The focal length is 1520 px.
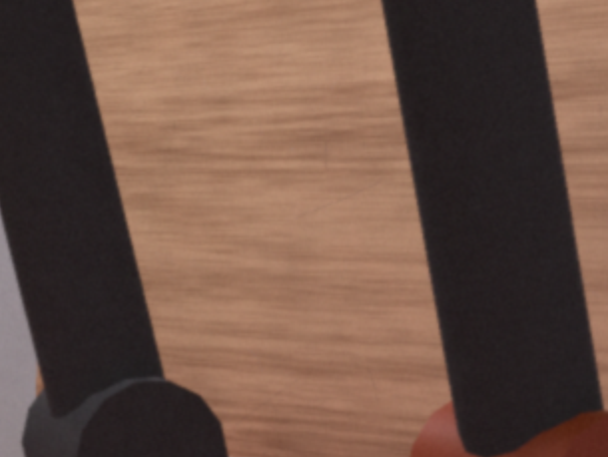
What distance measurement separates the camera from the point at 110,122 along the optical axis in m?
1.423

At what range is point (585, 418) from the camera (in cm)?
51.1

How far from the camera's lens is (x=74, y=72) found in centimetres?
62.9

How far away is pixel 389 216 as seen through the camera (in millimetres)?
1271

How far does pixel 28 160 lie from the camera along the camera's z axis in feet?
2.043

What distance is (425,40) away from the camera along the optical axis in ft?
1.635
